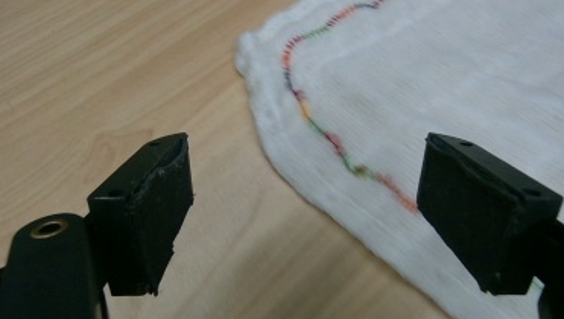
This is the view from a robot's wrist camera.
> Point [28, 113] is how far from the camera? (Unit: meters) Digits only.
0.172
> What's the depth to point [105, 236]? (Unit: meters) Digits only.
0.070
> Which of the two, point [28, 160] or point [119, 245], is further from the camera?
point [28, 160]
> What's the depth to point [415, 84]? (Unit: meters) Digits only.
0.163
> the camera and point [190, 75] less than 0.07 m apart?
no
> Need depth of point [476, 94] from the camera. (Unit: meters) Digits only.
0.158
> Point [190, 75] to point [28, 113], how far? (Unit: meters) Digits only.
0.087
